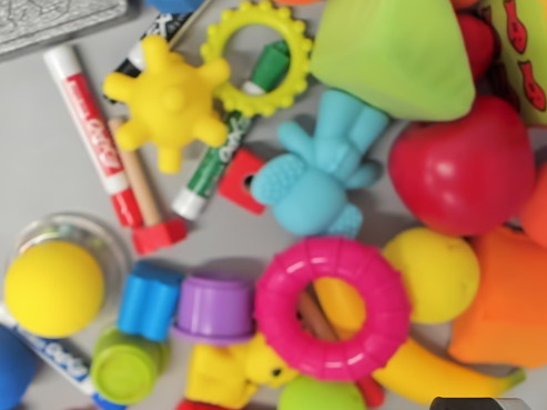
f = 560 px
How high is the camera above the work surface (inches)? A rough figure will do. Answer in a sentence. The lens's height over the work surface is 15in.
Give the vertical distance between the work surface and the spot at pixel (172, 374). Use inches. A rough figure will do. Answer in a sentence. Relative to the work surface, the height of the spot at pixel (172, 374) is 0in.
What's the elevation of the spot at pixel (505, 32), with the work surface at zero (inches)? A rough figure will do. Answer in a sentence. The spot at pixel (505, 32) is 1in above the work surface.
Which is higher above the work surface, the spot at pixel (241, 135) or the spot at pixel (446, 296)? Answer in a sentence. Of the spot at pixel (241, 135) and the spot at pixel (446, 296), the spot at pixel (446, 296) is higher.
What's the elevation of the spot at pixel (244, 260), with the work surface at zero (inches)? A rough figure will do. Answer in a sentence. Measured up from the work surface, the spot at pixel (244, 260) is at 0in.
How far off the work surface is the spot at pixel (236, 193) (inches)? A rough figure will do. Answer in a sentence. Measured up from the work surface, the spot at pixel (236, 193) is at 1in.
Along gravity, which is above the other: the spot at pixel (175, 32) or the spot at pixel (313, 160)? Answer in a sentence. The one that's higher is the spot at pixel (313, 160).
